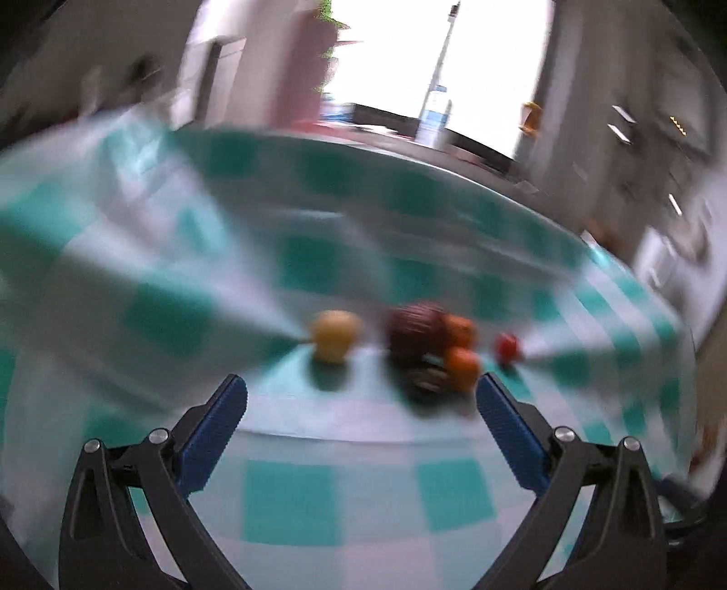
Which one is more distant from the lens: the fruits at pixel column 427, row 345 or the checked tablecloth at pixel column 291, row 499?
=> the fruits
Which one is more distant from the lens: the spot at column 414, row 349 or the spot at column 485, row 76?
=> the spot at column 485, row 76
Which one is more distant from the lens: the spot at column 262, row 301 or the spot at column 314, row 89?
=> the spot at column 314, row 89
